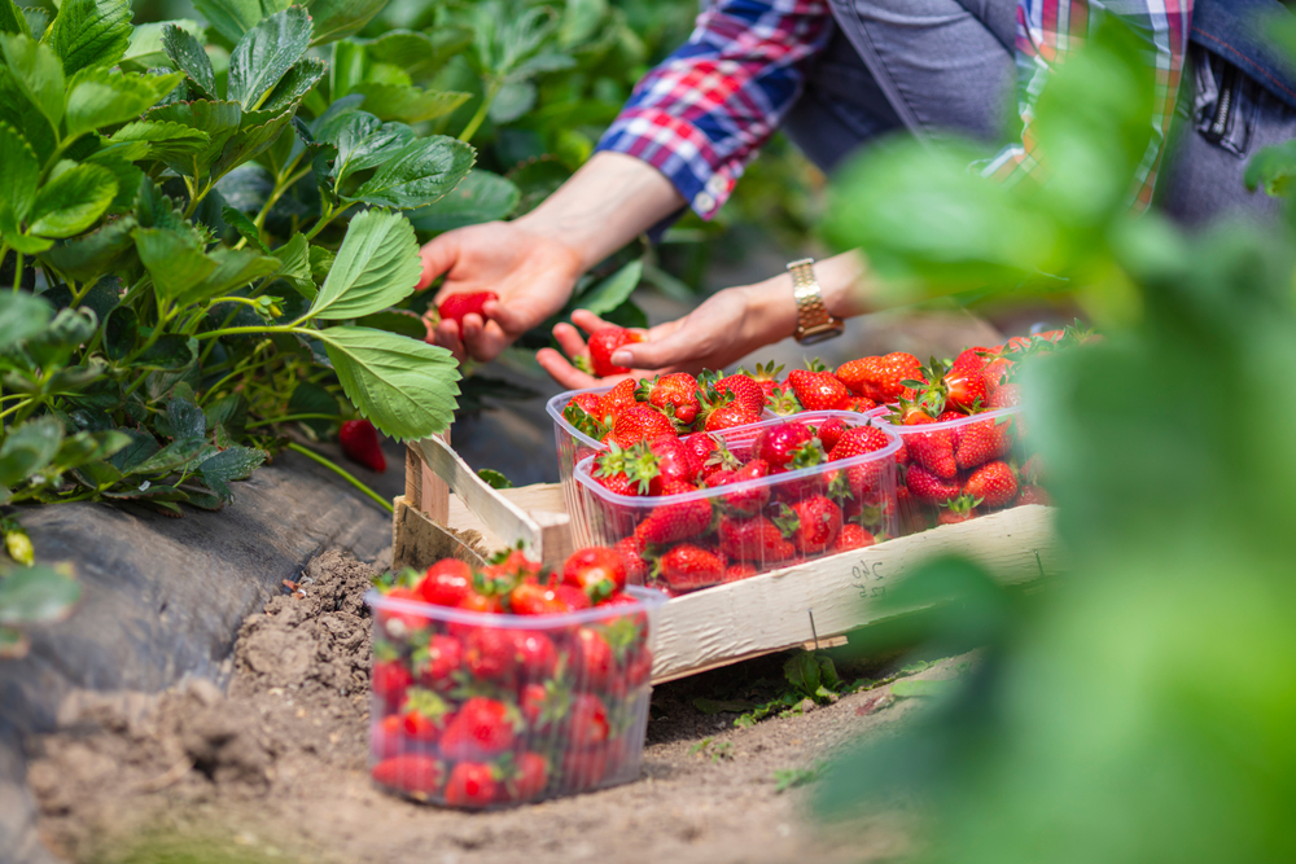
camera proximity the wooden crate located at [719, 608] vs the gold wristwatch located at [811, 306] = wooden crate
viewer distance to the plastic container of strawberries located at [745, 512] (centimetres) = 69
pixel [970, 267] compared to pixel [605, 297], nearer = pixel [970, 267]
